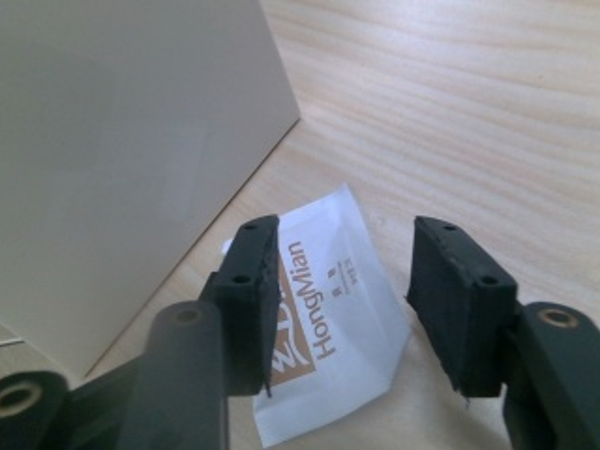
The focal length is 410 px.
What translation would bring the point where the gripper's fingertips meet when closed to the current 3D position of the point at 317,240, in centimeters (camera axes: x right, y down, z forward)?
(-0.6, -0.1, 2.4)

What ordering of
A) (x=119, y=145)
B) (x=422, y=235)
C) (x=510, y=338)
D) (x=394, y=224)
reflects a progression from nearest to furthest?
1. (x=510, y=338)
2. (x=422, y=235)
3. (x=119, y=145)
4. (x=394, y=224)

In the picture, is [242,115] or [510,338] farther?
[242,115]

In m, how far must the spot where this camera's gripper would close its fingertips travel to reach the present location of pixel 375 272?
0.022

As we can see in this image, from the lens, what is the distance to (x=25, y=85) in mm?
88

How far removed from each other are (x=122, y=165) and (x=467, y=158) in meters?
0.110

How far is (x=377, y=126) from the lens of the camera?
6.15 inches

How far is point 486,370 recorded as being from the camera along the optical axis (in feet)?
0.240

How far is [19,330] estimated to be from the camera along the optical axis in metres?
0.110

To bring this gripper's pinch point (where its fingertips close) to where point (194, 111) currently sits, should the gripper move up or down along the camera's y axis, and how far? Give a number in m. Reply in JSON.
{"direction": "up", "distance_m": 0.041}

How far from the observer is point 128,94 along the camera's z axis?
0.107 m

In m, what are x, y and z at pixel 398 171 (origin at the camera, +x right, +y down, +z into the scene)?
(0.035, -0.019, 0.144)

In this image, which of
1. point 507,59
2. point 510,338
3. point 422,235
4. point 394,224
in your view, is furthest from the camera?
point 507,59

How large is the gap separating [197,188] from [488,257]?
97 millimetres

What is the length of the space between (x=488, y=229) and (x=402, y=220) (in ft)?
0.087

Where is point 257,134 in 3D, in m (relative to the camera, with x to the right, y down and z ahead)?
(-0.016, -0.034, 0.152)

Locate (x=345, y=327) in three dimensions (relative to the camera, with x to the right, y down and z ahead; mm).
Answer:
(14, 31, 122)

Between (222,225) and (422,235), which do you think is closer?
(422,235)

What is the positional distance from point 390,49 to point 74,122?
13.0cm

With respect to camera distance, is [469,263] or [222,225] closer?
[469,263]

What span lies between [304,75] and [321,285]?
10.0cm

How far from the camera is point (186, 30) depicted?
0.367 ft

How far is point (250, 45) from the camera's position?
0.131 metres

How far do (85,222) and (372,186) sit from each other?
0.298ft

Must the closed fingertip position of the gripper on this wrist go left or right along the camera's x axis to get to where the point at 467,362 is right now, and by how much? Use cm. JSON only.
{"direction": "right", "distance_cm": 1.9}

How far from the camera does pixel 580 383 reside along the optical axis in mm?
52

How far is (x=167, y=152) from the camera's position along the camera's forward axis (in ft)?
0.408
